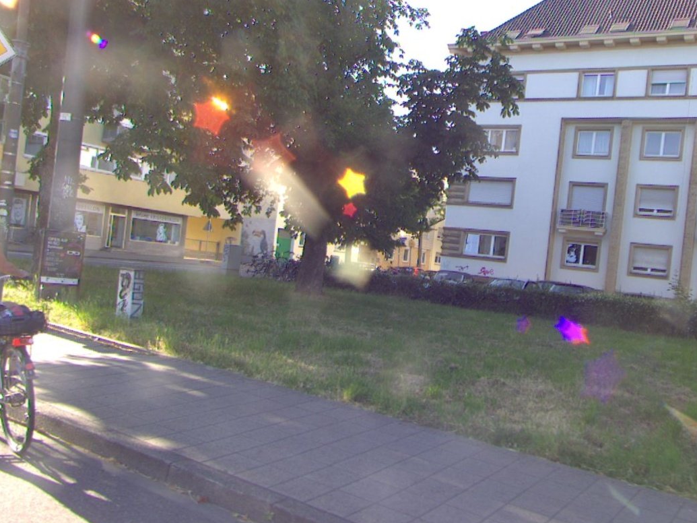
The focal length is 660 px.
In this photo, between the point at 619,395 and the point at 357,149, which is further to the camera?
the point at 357,149

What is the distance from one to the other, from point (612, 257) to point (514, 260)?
5.80 meters

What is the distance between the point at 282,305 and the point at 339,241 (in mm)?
5690

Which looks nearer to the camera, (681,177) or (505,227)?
(681,177)

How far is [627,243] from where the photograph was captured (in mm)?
35256

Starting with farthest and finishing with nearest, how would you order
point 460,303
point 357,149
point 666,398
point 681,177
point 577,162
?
1. point 577,162
2. point 681,177
3. point 460,303
4. point 357,149
5. point 666,398

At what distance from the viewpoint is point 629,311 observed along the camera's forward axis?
64.7 feet

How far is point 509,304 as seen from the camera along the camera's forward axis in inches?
867

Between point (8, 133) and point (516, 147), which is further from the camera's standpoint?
point (516, 147)

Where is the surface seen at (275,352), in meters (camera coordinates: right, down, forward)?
(-0.91, 1.13, 8.70)

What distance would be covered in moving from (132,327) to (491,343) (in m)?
6.73

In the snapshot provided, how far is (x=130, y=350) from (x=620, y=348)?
10042mm

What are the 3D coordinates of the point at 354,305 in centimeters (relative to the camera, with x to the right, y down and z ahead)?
(20, 114, 1779)

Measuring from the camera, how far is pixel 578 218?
36345 mm

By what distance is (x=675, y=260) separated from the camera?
3372 cm

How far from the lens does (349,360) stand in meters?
8.36

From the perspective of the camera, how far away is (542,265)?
37658 millimetres

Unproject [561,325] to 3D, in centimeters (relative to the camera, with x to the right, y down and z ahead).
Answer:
(650, 188, 1968)

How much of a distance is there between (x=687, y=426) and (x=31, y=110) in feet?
63.4

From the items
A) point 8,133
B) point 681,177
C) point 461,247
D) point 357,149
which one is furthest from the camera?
point 461,247

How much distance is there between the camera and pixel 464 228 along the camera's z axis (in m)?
40.7

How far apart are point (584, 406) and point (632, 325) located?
14075mm

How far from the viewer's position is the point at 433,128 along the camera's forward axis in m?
16.2
